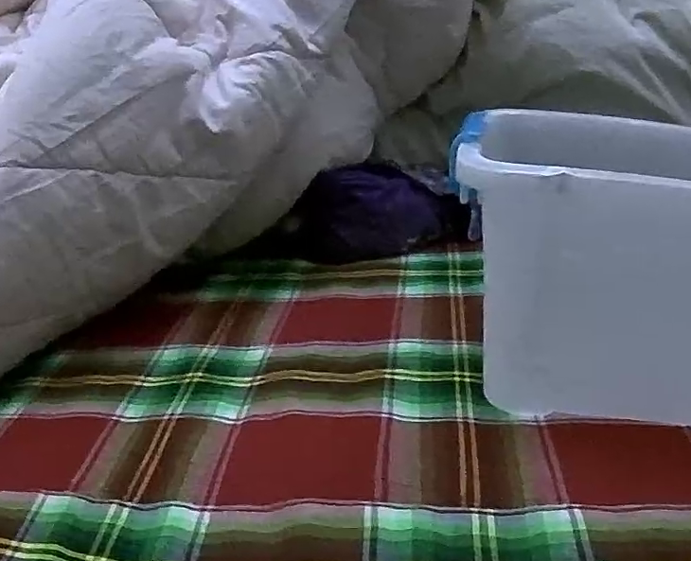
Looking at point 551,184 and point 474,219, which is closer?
point 551,184

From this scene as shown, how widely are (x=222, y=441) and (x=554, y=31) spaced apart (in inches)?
17.17

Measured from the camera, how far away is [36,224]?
42.1 centimetres

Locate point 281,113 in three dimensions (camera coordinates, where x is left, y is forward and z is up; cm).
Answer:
(4.7, 52.1, 12.7)

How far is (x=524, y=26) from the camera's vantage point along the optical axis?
1.863ft

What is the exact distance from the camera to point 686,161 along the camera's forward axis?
0.45 metres

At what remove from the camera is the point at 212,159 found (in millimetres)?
495

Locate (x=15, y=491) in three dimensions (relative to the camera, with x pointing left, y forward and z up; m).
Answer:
(0.179, 0.338, -0.108)

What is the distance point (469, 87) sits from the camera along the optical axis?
0.61 m

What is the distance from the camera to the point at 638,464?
0.32 meters

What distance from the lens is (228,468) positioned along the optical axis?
1.139 feet

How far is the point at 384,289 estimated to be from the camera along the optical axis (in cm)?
55.0

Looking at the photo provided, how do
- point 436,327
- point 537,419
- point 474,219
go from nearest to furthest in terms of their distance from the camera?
point 537,419 < point 436,327 < point 474,219

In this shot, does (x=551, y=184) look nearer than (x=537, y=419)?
Yes

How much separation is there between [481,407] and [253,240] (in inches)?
12.40

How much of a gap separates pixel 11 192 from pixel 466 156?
278 mm

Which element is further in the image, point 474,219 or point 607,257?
point 474,219

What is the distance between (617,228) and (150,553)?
26.4 cm

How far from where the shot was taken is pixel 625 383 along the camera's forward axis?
0.35 m

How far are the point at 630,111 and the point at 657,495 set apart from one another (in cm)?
39.3

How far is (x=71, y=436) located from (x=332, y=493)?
6.76 inches

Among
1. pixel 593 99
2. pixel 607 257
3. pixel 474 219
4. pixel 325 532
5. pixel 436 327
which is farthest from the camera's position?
pixel 474 219

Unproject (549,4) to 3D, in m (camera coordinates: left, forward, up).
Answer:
(-0.175, 0.566, 0.248)
